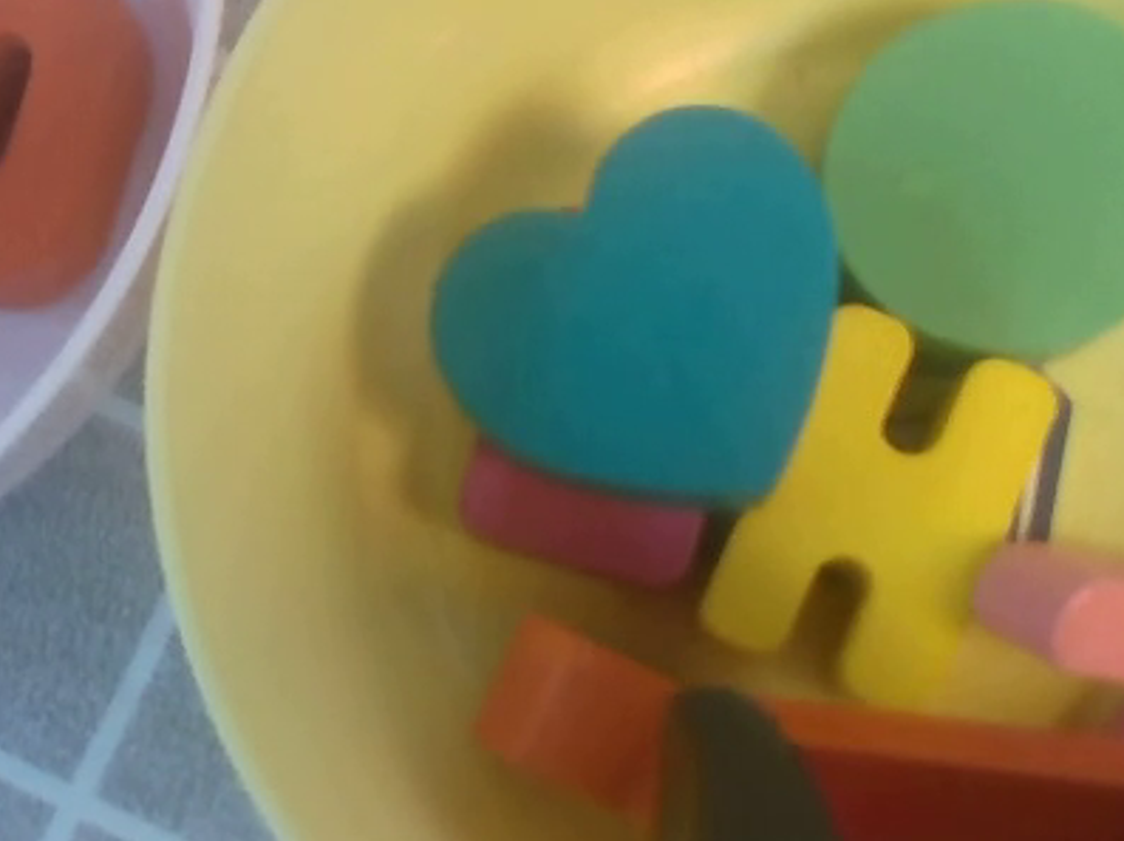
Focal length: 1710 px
<question>Planning a pinch grasp on the teal heart: how wide is it?
(A) 0.7 inches
(B) 0.3 inches
(C) 1.3 inches</question>
<answer>C</answer>
